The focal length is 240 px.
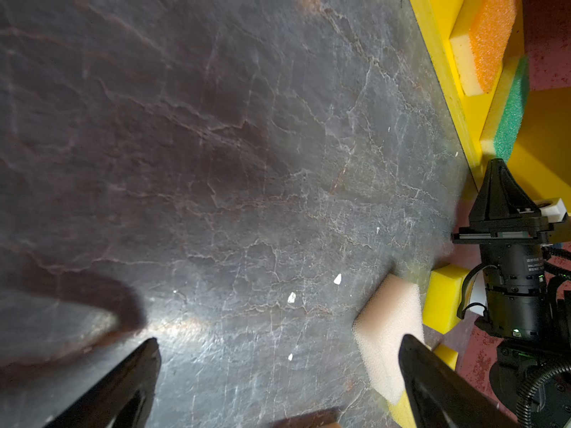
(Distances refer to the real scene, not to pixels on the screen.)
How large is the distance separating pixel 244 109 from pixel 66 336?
0.112 meters

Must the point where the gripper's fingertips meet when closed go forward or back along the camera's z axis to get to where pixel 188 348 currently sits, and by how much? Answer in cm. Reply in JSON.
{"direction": "forward", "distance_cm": 2.5}

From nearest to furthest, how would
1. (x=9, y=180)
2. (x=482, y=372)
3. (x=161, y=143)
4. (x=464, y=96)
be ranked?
(x=9, y=180) < (x=161, y=143) < (x=464, y=96) < (x=482, y=372)

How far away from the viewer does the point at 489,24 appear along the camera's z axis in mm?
210

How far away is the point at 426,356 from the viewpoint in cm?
8.1

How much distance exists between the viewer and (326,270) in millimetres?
179

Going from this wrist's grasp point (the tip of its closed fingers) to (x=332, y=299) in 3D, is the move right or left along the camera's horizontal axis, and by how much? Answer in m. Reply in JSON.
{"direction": "right", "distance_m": 0.040}

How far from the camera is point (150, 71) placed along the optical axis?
8.9 cm

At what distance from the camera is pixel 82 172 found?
8.2 cm

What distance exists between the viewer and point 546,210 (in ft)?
1.084

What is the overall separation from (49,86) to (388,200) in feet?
0.731

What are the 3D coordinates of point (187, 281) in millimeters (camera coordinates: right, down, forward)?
(-46, 30, 113)

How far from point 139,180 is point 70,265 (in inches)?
1.42

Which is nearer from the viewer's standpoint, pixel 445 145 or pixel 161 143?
pixel 161 143

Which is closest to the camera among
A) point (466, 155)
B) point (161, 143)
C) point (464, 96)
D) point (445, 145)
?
point (161, 143)

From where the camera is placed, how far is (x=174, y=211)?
0.103 m

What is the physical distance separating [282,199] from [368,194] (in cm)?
9.0

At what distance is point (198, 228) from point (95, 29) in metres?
0.075

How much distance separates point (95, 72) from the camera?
79 mm

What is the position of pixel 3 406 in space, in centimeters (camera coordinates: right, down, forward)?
(-9.5, 6.1, 7.9)

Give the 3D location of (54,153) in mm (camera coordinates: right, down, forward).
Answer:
(-75, -18, 76)

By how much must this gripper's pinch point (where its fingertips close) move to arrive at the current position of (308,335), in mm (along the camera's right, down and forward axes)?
(20, 34, 86)

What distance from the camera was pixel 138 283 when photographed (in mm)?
99

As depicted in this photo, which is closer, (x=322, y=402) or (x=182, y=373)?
(x=182, y=373)

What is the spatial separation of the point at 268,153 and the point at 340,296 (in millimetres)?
129

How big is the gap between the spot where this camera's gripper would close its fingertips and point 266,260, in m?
0.054
